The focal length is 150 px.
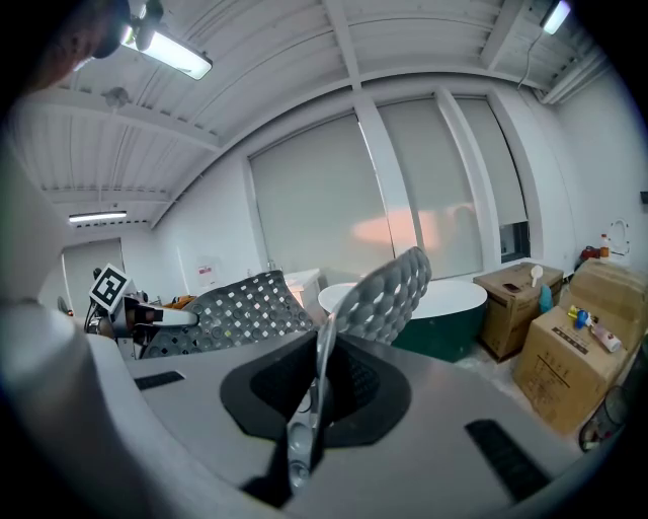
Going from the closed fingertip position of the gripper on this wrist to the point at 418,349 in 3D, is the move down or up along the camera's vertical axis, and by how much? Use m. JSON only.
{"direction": "down", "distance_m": 0.533}

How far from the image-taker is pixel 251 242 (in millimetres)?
1870

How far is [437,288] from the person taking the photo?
1.172m

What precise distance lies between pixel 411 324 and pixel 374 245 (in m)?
0.956

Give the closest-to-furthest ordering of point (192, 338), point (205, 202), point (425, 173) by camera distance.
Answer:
point (192, 338) → point (425, 173) → point (205, 202)

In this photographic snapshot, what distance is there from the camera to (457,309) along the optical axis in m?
0.753

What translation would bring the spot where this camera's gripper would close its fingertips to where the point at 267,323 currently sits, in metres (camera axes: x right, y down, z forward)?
(-0.109, 0.084, 0.181)

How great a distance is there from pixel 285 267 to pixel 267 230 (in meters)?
0.539

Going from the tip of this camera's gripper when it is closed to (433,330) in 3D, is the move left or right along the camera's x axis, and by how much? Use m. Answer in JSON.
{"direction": "right", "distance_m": 0.667}

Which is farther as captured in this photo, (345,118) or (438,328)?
(345,118)

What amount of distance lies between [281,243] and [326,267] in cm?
64.9

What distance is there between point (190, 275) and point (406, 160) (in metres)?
4.019

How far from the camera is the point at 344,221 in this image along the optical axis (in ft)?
5.384

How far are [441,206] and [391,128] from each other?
1032mm

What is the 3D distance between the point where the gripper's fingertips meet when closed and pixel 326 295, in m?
1.179

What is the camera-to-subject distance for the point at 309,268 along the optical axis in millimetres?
1843

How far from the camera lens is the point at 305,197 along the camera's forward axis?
1.732m

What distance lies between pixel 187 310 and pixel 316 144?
2009 mm

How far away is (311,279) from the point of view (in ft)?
4.693

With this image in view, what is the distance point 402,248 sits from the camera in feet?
4.531

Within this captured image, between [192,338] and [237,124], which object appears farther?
[237,124]

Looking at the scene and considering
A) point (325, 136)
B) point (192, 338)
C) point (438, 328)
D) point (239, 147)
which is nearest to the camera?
point (192, 338)

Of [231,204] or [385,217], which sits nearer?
[385,217]

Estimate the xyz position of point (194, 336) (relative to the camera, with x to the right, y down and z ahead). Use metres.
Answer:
(-0.222, 0.136, 0.197)

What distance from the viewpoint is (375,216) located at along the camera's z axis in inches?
60.59

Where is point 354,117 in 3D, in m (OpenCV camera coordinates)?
(0.355, -1.646, 1.414)

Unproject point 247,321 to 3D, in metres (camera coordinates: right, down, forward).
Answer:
(-0.149, 0.126, 0.264)
